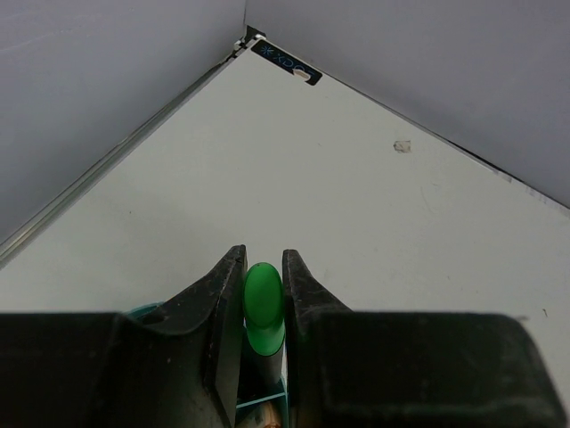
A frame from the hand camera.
Would you say the point at (476, 141) or the point at (191, 144) is farther from the camera? Reply in plain English.
=> That would be the point at (476, 141).
Which one's nearer, the point at (171, 261) or the point at (248, 94)? Reply in plain English.
=> Looks like the point at (171, 261).
Estimate how far from the lens the point at (190, 53) is. Reply in plain English.
=> Somewhere near 18.0 inches.
Less than 6 inches from the camera: is that where the point at (30, 259) is? Answer yes or no.
=> No
What depth does the camera see the point at (339, 123) at? Reply in plain English.
=> Roughly 19.0 inches.
Distance between the point at (476, 141) and the point at (339, 123) please
Reply in plain English.
=> Straight line: 8.4 inches.
how far away is the point at (248, 94) from the point at (191, 144)
Reply in plain English.
=> Close to 4.5 inches.
